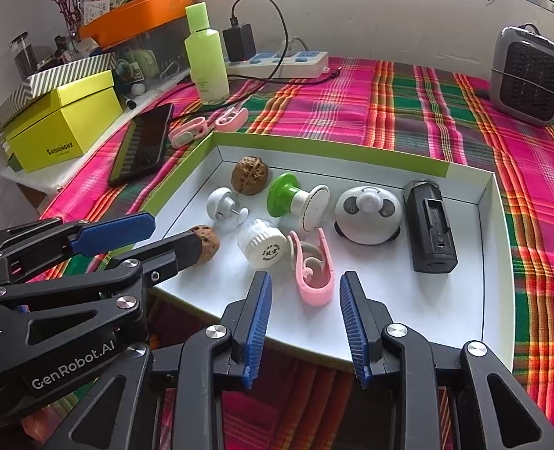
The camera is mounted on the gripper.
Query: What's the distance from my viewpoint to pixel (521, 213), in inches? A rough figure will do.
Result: roughly 6 inches
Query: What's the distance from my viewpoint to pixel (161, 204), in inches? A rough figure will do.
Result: roughly 8 inches
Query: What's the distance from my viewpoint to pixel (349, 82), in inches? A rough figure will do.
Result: roughly 14 inches
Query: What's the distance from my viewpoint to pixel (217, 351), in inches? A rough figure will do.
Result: roughly 3 inches
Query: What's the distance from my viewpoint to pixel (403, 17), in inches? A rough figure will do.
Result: roughly 15 inches
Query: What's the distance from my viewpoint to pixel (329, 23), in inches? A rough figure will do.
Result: roughly 17 inches
